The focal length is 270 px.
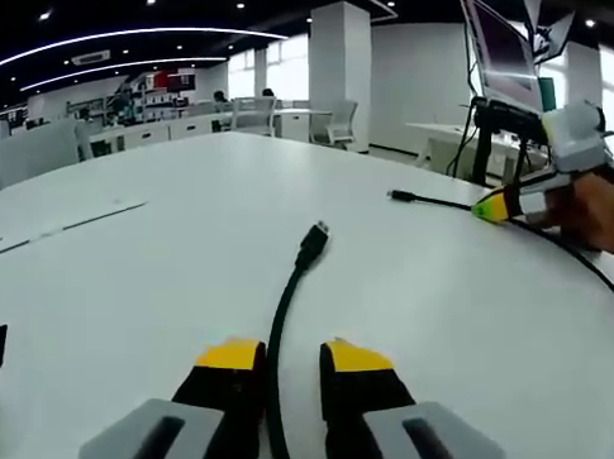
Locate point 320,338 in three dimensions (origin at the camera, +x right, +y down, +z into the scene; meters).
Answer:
(0.008, 0.058, 0.135)

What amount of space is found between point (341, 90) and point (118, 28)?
13.614ft

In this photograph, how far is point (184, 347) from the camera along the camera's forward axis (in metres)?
0.121

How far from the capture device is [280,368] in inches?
4.58

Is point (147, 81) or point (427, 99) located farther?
point (147, 81)

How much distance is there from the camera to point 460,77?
3384 millimetres

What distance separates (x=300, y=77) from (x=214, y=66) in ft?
6.854

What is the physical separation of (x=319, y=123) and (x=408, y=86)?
7.724 feet

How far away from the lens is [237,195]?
1.052 feet

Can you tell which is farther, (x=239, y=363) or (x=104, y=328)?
(x=104, y=328)

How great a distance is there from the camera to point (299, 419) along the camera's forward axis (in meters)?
0.092

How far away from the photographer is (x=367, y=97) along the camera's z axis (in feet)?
12.989

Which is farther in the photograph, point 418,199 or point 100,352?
point 418,199

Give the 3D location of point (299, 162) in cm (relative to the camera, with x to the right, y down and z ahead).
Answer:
(-1.3, -12.1, 47.4)

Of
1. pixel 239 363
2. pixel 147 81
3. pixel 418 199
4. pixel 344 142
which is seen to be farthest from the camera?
pixel 147 81

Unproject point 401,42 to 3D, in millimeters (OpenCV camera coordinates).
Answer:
(1855, -3435, 3866)

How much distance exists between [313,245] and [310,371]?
0.321 ft

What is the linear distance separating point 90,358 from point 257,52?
669.0 centimetres

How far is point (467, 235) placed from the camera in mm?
236

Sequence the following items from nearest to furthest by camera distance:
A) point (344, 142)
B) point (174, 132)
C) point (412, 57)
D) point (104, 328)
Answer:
point (104, 328) < point (174, 132) < point (344, 142) < point (412, 57)

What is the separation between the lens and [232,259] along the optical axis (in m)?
0.197

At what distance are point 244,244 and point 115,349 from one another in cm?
13.3

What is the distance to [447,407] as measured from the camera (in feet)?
0.296
